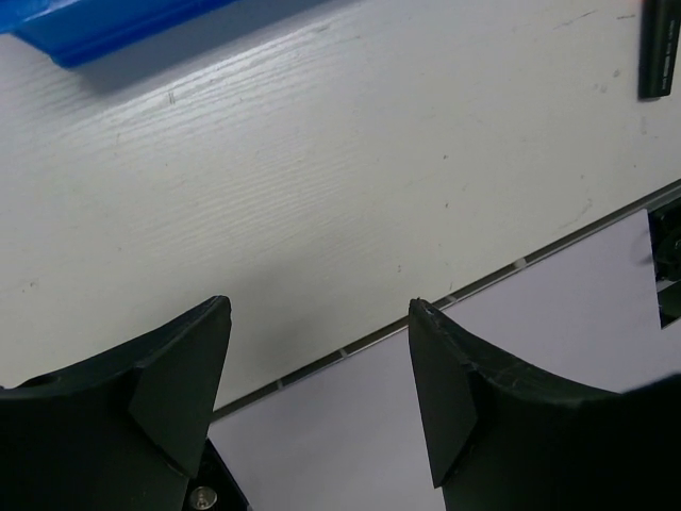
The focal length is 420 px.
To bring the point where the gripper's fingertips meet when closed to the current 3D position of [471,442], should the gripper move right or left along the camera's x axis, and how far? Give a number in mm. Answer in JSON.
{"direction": "right", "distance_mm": 33}

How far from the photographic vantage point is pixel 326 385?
31.6 cm

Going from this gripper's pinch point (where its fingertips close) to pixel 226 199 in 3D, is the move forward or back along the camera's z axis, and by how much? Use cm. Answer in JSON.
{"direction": "forward", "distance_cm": 12.3}

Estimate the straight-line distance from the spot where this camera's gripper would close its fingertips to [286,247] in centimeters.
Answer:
14.4

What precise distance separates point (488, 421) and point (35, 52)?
0.288 m

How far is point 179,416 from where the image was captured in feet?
0.336

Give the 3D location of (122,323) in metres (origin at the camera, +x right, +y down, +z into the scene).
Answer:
(-0.138, 0.042, 0.274)

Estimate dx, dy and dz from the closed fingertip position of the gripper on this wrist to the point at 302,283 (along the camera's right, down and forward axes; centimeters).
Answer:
(-1.6, 0.0, 14.9)

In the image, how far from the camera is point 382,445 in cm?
34.1

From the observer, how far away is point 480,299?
13.12 inches

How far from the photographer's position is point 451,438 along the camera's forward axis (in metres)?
0.094

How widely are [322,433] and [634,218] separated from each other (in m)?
0.318

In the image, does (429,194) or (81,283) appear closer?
(81,283)

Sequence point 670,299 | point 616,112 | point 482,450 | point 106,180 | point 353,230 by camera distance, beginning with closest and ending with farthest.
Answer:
1. point 482,450
2. point 106,180
3. point 353,230
4. point 616,112
5. point 670,299

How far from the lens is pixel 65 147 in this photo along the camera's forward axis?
0.800 feet

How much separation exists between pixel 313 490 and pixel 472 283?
0.209 meters

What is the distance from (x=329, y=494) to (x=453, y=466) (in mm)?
288

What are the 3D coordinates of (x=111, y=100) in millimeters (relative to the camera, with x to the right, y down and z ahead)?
(-131, -94, 244)

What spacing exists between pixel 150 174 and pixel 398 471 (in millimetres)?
301

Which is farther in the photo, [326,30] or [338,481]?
[338,481]

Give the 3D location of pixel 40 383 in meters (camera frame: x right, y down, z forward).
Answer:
(-0.052, 0.022, 0.073)

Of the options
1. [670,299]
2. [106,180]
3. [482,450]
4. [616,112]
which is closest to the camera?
[482,450]

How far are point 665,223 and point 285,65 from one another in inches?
13.57

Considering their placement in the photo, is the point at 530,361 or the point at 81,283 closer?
the point at 81,283

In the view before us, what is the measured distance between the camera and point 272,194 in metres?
0.279

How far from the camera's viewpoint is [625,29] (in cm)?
31.5

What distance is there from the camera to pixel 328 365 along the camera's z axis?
31.5 cm
